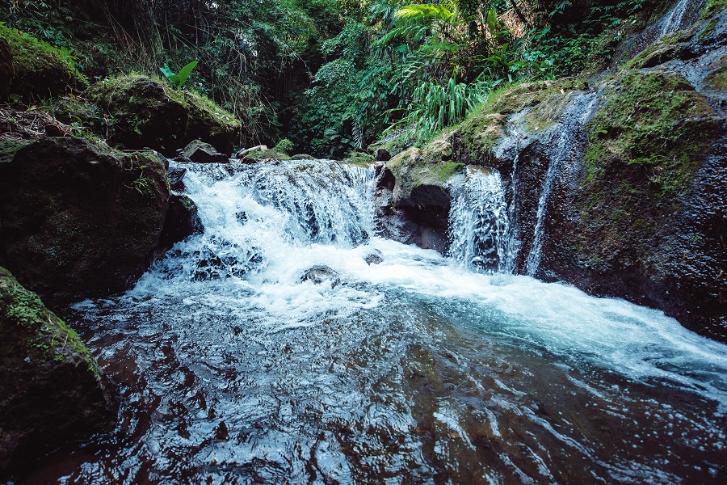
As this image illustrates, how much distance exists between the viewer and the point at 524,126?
461 centimetres

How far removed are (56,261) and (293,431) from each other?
3.10 m

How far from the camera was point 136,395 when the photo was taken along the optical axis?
1.95 meters

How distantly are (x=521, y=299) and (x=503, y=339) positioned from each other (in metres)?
1.05

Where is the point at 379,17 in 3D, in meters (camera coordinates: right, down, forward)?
(0.56, -7.96, 11.41)

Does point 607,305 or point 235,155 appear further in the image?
point 235,155

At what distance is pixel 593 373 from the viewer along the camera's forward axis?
2.25 metres

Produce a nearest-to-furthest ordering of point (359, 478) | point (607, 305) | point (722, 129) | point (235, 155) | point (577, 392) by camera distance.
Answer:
point (359, 478) → point (577, 392) → point (722, 129) → point (607, 305) → point (235, 155)

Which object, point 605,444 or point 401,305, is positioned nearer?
point 605,444

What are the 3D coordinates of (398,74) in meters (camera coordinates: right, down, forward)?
(1.03, -4.93, 9.48)

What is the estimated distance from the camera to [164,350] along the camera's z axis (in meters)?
2.50

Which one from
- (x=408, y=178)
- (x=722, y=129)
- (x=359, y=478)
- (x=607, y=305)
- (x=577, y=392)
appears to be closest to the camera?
(x=359, y=478)

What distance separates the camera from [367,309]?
335cm

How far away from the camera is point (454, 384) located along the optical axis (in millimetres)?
2117

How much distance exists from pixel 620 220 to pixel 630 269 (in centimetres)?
51

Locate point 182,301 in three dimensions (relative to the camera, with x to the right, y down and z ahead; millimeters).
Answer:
(-1984, 653, 3545)

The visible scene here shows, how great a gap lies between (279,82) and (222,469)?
1371 cm

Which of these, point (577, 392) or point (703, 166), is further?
point (703, 166)

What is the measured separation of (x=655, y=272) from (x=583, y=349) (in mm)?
1204

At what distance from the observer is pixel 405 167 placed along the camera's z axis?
5.86 meters

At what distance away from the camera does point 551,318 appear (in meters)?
3.12

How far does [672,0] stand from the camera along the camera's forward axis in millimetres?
5223

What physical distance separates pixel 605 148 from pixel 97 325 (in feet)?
17.6
